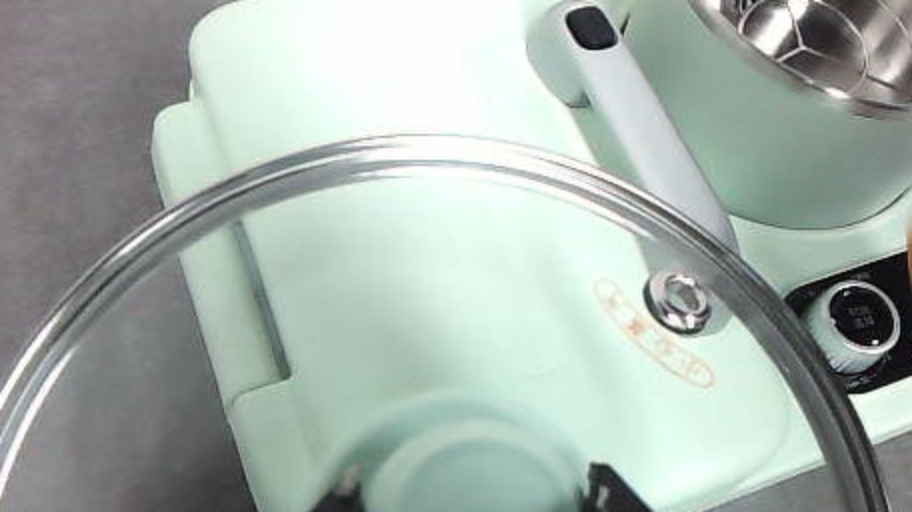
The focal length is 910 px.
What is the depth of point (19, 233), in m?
0.415
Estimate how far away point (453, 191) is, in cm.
34.8
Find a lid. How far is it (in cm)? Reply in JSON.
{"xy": [445, 333], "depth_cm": 32.2}
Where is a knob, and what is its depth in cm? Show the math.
Pixel: (853, 319)
Opposite edges: (831, 286), (878, 360)
Apparent size = sqrt((878 - 831)**2 + (360 - 286)**2) = 88 px
Physical size ~ 3.4 cm
Distance from the camera = focal length * physical size / apparent size = 910 * 3.4 / 88 = 35.2 cm
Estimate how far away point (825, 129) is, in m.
0.339
